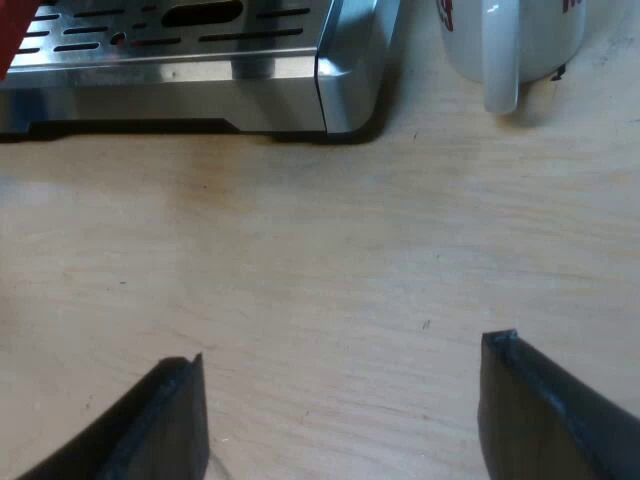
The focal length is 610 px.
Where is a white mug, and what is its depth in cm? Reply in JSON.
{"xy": [505, 44], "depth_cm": 28.3}
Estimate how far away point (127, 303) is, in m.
0.353
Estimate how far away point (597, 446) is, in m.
0.076
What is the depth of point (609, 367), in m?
0.262
